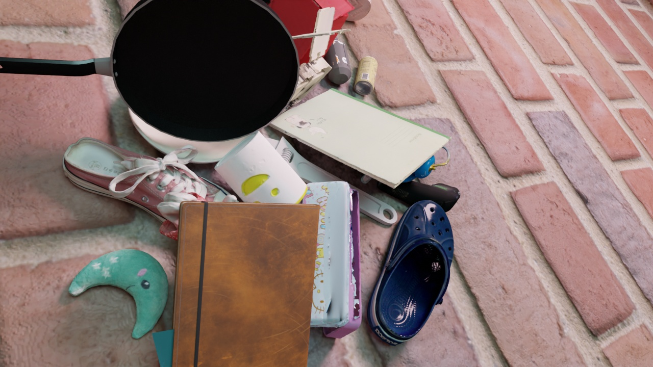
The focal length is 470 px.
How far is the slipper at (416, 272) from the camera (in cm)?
70.6
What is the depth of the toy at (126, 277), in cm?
54.4
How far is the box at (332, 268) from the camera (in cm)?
64.7
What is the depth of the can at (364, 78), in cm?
93.0
